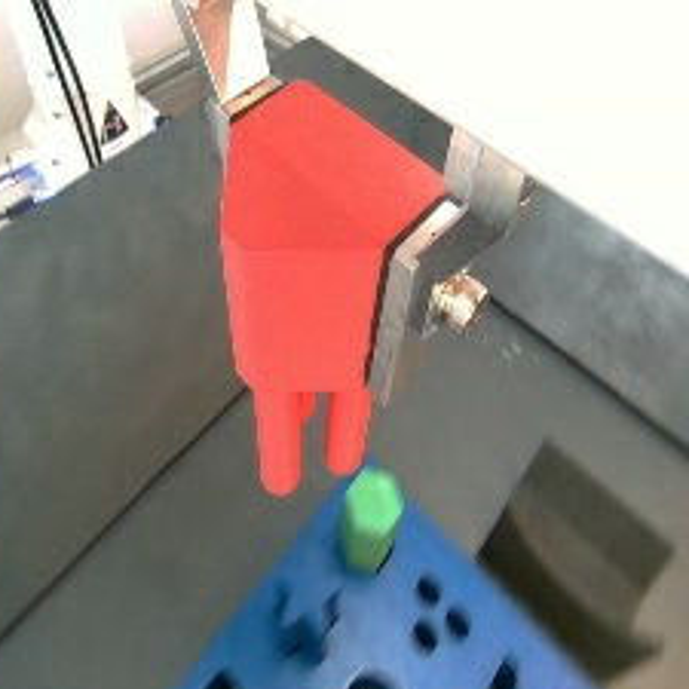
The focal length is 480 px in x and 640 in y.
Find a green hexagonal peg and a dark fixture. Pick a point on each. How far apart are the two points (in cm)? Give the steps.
Green hexagonal peg: pixel (368, 522), depth: about 33.6 cm
Dark fixture: pixel (586, 552), depth: about 42.6 cm
Offset across the image: about 21.4 cm
Depth offset = 42.6 - 33.6 = 9.0 cm
Distance = sqrt(offset across the image^2 + depth offset^2) = sqrt(21.4^2 + 9.0^2) = 23.2 cm
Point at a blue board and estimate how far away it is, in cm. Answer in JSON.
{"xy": [396, 659], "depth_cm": 34.2}
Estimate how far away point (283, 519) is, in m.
0.445
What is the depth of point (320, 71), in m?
0.540
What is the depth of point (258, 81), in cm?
14.3
